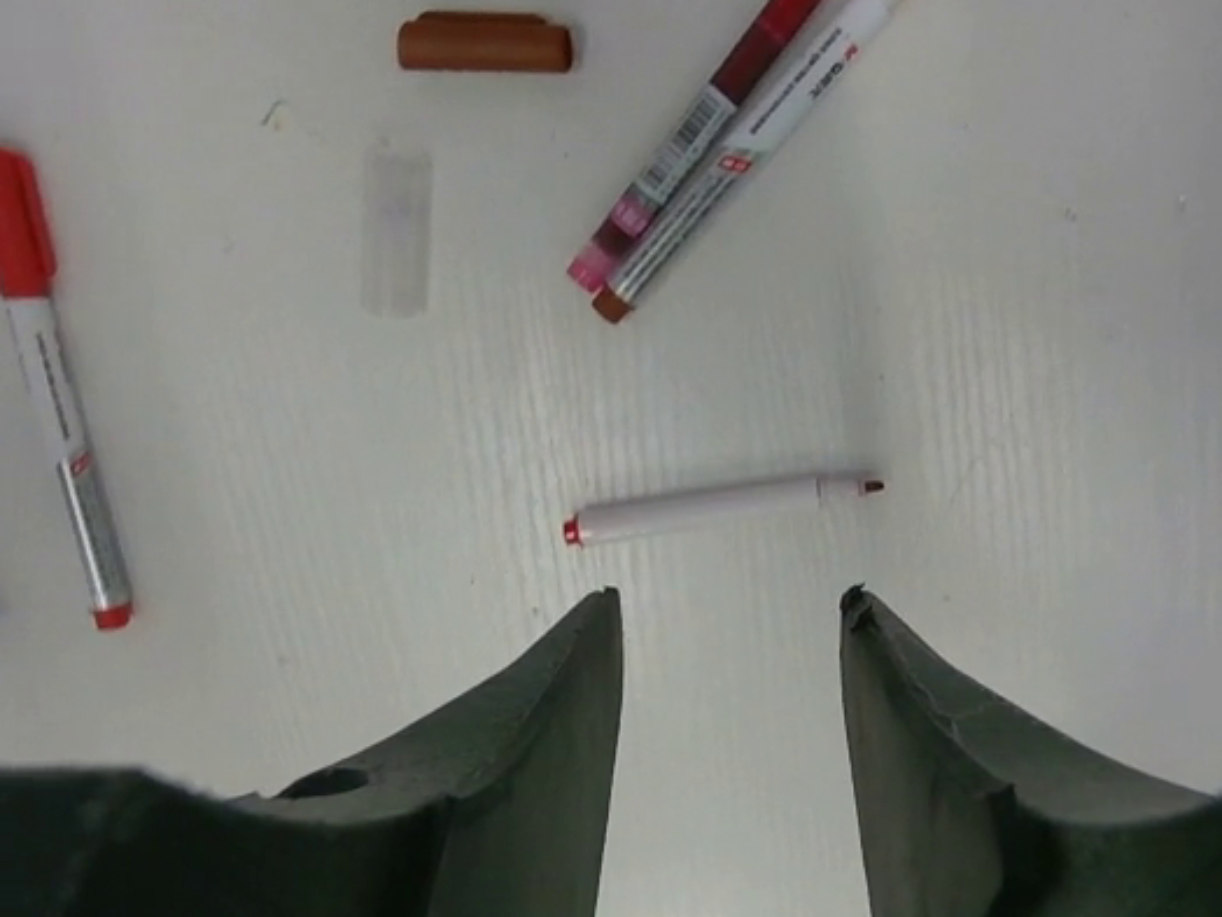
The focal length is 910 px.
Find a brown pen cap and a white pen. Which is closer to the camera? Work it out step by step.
Brown pen cap: pixel (444, 40), depth ≈ 22.0 cm
White pen: pixel (614, 521), depth ≈ 25.2 cm
Comparison: 22.0 < 25.2
Closer: brown pen cap
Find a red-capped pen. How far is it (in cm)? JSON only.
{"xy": [24, 246], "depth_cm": 24.8}
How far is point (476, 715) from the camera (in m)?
0.093
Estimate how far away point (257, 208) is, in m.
0.245
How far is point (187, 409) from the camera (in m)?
0.263
